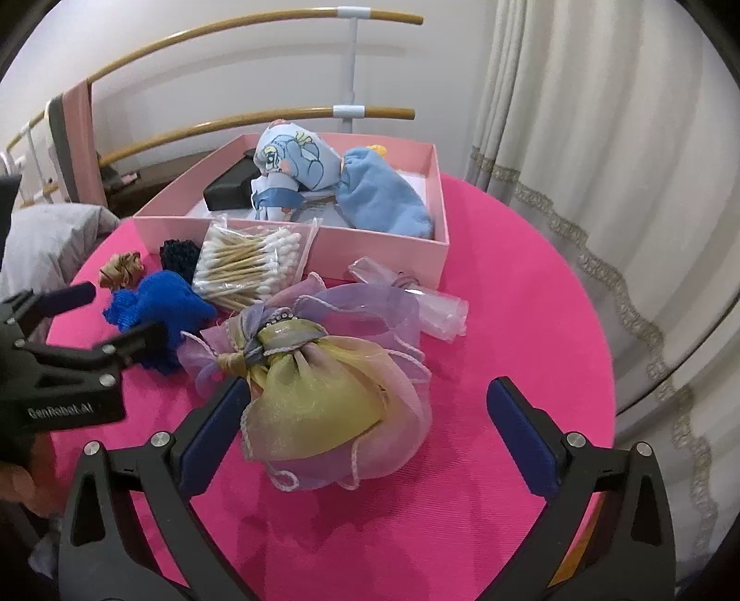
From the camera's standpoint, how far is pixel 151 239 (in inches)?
8.66

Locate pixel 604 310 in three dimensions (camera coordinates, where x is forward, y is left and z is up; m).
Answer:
(0.758, -0.847, -0.043)

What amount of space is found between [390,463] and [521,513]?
92 millimetres

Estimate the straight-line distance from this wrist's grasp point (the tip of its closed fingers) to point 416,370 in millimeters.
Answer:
23

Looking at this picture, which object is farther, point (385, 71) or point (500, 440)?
point (385, 71)

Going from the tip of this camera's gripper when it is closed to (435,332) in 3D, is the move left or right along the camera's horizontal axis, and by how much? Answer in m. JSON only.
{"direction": "right", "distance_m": 0.043}

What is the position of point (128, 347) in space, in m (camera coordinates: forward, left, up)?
(0.110, 0.124, -0.025)

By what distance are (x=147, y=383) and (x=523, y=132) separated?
5.141ft

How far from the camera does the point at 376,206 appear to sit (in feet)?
0.80

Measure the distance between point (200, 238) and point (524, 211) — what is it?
1.35 meters

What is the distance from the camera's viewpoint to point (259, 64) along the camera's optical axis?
1.00 metres

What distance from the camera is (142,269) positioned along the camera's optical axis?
0.688 ft

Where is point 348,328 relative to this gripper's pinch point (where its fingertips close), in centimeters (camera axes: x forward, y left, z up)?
(1.8, 1.0, 2.1)

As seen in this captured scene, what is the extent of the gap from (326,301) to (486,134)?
62.65 inches

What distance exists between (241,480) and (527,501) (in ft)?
0.53

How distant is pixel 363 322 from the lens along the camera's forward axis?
0.488 feet

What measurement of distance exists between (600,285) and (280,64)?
1.72 metres

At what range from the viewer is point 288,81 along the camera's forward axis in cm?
111.7

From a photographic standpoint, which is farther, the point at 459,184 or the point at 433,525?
the point at 459,184

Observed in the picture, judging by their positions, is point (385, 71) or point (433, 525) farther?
point (385, 71)

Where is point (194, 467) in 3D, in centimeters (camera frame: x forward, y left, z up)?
(5.8, 4.8, -4.7)

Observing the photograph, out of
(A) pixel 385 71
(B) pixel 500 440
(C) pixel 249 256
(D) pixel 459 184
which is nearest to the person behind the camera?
(B) pixel 500 440

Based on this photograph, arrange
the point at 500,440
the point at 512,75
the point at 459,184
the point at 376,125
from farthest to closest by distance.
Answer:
1. the point at 376,125
2. the point at 512,75
3. the point at 459,184
4. the point at 500,440

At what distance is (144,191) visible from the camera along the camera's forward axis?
1042 mm

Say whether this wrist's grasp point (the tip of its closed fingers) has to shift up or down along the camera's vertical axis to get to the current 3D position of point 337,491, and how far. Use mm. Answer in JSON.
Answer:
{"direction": "down", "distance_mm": 62}

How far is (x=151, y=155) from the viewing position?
116.9 centimetres

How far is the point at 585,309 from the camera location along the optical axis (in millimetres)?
222
